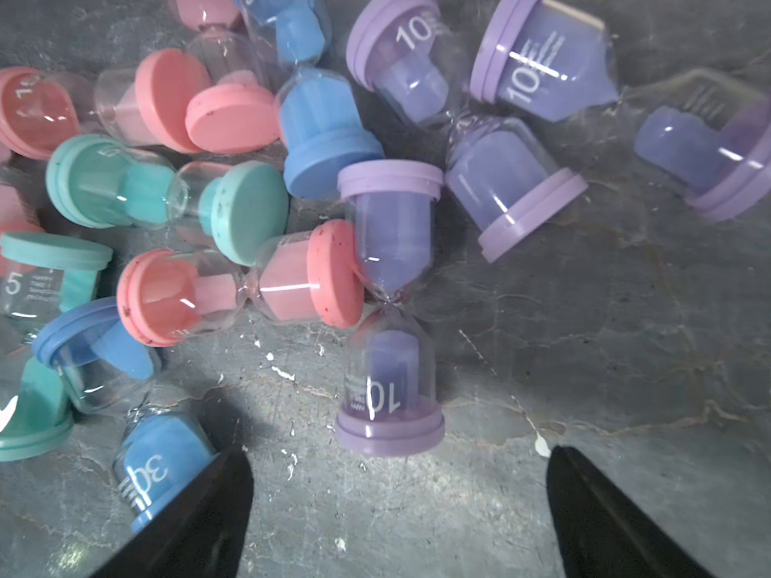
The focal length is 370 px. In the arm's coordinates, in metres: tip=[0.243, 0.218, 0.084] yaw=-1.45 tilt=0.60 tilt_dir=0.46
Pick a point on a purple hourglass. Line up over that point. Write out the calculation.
Purple hourglass: at (388, 373)
Going straight down, the gripper lands at: (428, 413)
Error right in the picture ≈ -0.015 m
Error up in the picture ≈ 0.013 m
Picture right, in the arm's axes = (cos(yaw), sin(yaw)) = (cos(-1.45), sin(-1.45)) = (0.121, -0.993)
Picture up, in the arm's axes = (-sin(yaw), cos(yaw)) = (0.993, 0.121)
Move = error right * picture right + error up * picture up = -0.015 * (0.121, -0.993) + 0.013 * (0.993, 0.121) = (0.011, 0.016) m
Goal = tip + move = (0.243, 0.218) + (0.011, 0.016) = (0.254, 0.234) m
Length of the move = sqrt(0.011^2 + 0.016^2) = 0.019 m
Lined up before the move (within 0.02 m)? 0.019 < 0.02, so yes
